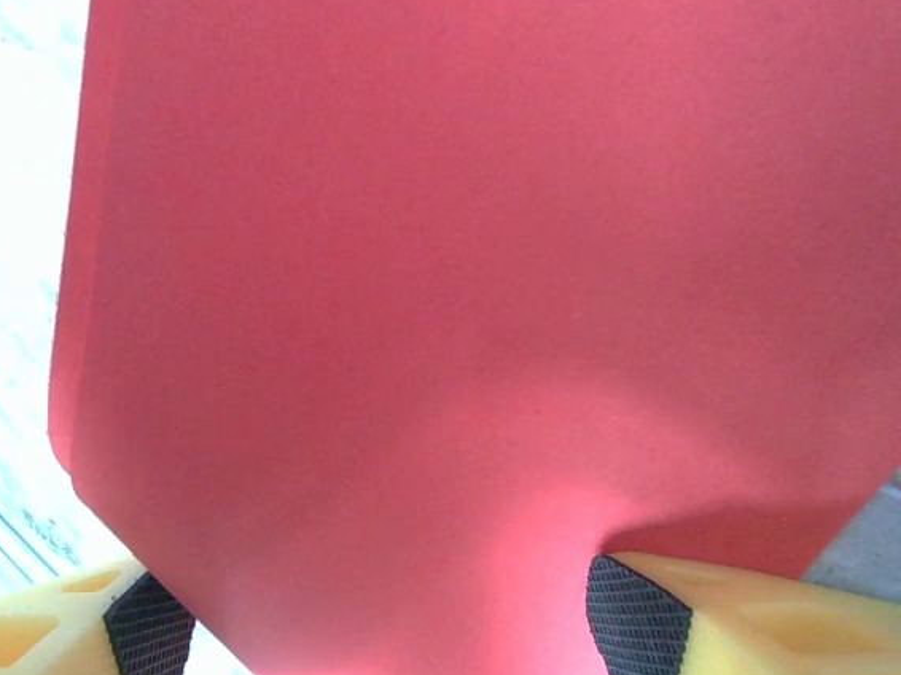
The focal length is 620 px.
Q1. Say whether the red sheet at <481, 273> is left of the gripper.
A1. no

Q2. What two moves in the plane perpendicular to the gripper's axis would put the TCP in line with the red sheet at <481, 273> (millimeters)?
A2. right 11 mm, then up 43 mm

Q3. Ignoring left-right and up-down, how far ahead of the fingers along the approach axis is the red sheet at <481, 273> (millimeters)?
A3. about 12 mm

